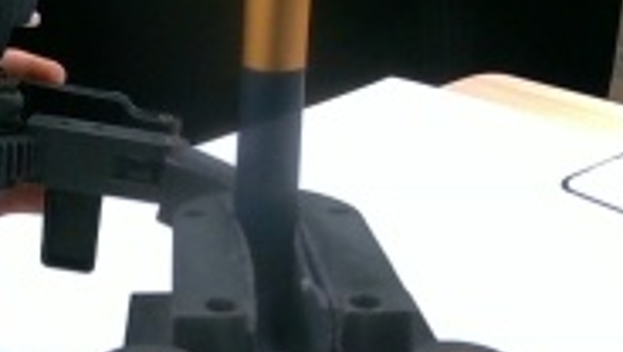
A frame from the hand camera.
1. At what distance from the camera does the spot at pixel 502,99 appear? Report lengths in millimeters.
623
2. the spot at pixel 154,245 vs the spot at pixel 353,55, which is further away
spot at pixel 353,55
3. Please report how much more distance separates the camera from the spot at pixel 82,28 than from the spot at pixel 167,140. Report lengths in millimeters.
870
4. What's the spatial distance between the spot at pixel 502,99 and the spot at pixel 82,28? Report lengths in millimeters.
700
5. Can you tell how far the spot at pixel 397,8 is from the camera? Report lengths in millimeters.
1509
